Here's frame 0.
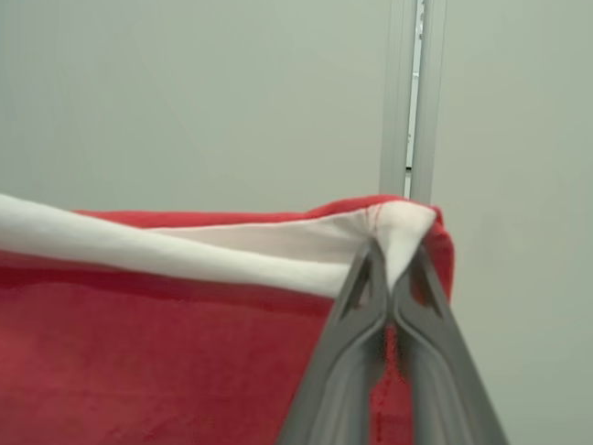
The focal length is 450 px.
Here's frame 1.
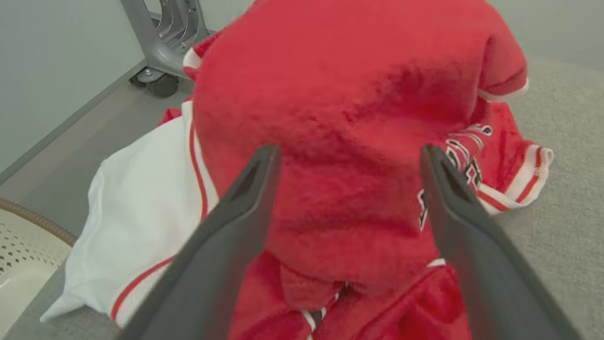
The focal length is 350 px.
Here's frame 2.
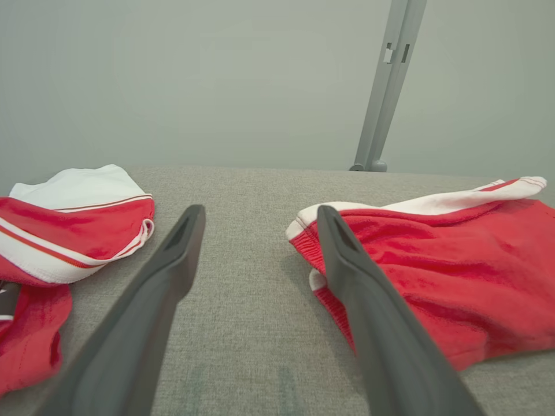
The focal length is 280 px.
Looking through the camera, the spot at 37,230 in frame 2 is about 183 mm away.
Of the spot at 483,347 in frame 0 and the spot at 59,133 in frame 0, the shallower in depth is the spot at 483,347 in frame 0.
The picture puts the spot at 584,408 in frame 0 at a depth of 563 mm.
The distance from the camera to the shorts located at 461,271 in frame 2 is 174 mm.
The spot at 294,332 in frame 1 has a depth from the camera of 143 mm.
